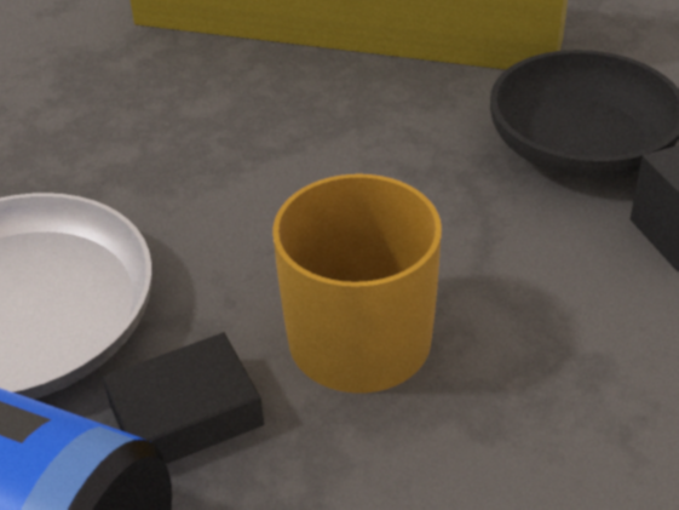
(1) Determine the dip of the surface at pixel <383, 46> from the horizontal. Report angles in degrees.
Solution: Approximately 90°.
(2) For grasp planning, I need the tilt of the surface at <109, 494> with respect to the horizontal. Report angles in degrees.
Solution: Approximately 89°.
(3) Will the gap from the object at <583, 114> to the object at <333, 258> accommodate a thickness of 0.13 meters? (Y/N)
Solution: N.
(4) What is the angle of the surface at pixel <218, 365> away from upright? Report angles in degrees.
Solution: Approximately 90°.
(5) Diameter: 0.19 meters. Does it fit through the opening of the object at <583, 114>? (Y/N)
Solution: N.
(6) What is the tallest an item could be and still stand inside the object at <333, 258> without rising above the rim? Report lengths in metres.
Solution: Approximately 0.06 meters.
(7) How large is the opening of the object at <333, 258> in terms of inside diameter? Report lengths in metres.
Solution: Approximately 0.06 meters.
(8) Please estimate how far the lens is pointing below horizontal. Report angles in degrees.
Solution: Approximately 43°.
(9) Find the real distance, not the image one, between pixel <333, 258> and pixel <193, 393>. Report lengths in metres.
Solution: Approximately 0.09 meters.
